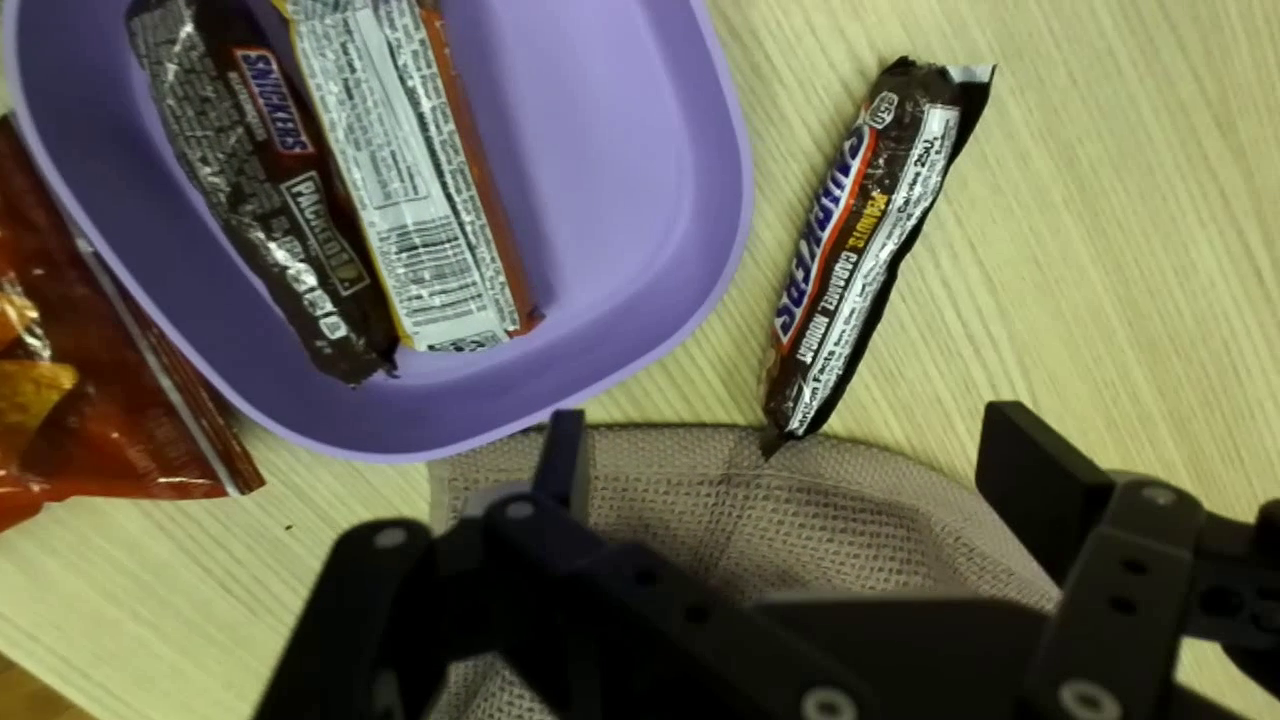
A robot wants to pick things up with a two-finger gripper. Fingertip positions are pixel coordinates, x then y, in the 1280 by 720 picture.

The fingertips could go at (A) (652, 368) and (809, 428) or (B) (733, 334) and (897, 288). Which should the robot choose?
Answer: B

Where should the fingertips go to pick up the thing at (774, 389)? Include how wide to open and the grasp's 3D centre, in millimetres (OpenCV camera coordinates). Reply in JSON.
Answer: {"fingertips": [[771, 217], [903, 272]], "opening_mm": 52, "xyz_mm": [66, -36, 249]}

